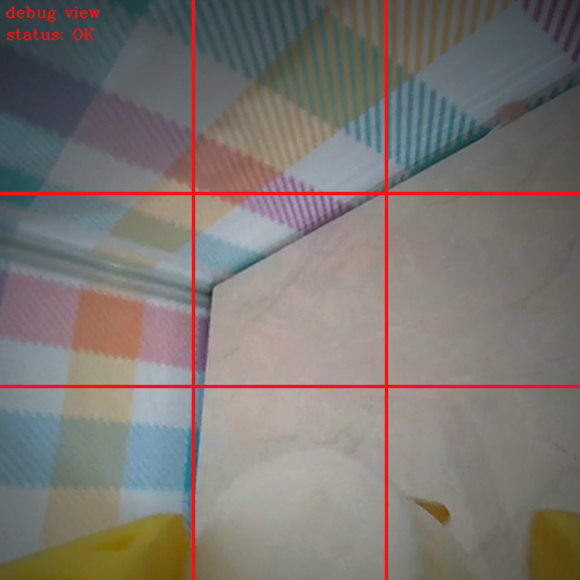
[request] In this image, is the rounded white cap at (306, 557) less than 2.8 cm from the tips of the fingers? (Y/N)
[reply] Y.
